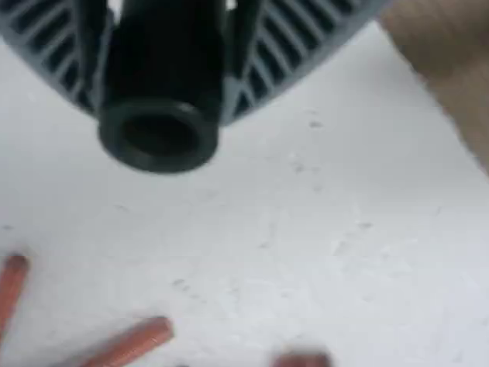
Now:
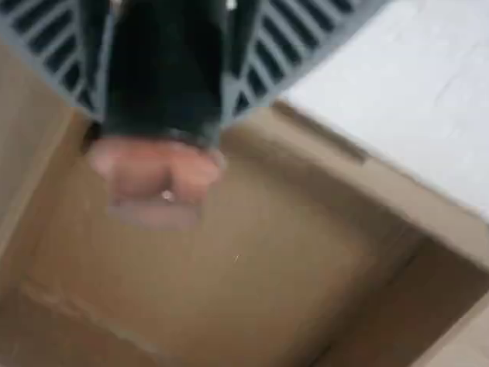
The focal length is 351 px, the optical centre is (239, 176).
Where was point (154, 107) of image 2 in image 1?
moved
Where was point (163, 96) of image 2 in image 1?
moved
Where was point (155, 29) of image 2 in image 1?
moved
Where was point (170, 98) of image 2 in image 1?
moved
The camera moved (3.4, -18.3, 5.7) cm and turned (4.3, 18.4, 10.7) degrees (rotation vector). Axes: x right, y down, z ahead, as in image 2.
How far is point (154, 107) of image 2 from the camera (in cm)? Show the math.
Same point in image 1: it moved, so can't triangulate
Depth: about 7.6 cm
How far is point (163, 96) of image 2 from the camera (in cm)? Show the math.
Same point in image 1: it moved, so can't triangulate
Depth: about 7.6 cm
